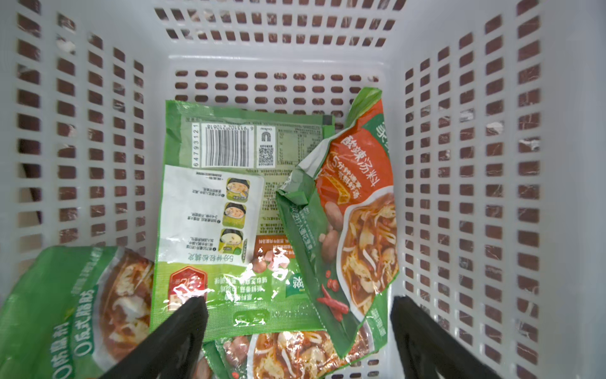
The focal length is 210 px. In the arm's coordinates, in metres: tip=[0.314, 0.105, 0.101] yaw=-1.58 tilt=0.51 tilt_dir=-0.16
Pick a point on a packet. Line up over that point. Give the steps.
Packet: pixel (335, 200)
Spot straight below the gripper: (291, 262)
Offset right in the picture ~ 0.030 m
Offset up in the picture ~ 0.044 m
Picture right, in the arm's axes = (cos(yaw), sin(yaw)) = (cos(-1.58), sin(-1.58)) = (-0.009, -1.000)
Picture up, in the arm's axes = (-sin(yaw), cos(yaw)) = (1.000, -0.009)
Move = offset right * picture right + offset up * picture up = 0.030 * (-0.009, -1.000) + 0.044 * (1.000, -0.009) = (0.044, -0.030) m
Target = tip + move = (0.314, 0.105) + (0.044, -0.030) = (0.358, 0.075) m
Distance to move = sqrt(0.044**2 + (-0.030)**2) = 0.053 m
Lined up already (within 0.02 m)? 0.053 >= 0.02, so no
